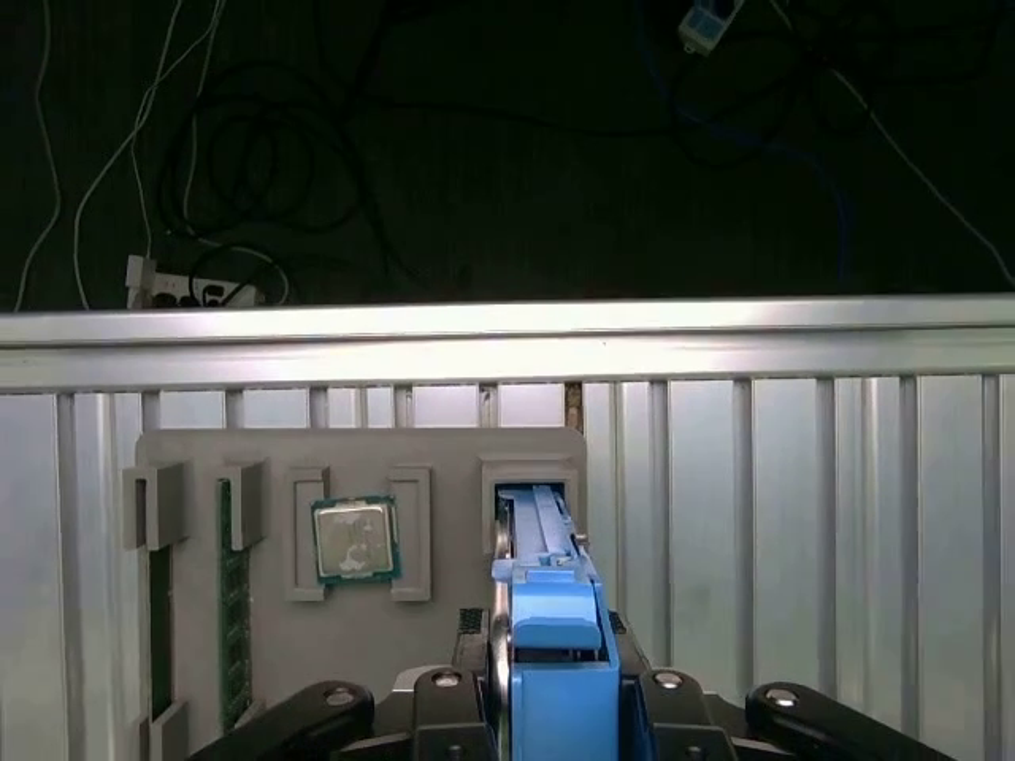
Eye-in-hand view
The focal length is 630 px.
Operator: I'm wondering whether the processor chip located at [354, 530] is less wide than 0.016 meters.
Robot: no
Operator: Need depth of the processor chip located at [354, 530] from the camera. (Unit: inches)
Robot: 10.8 inches
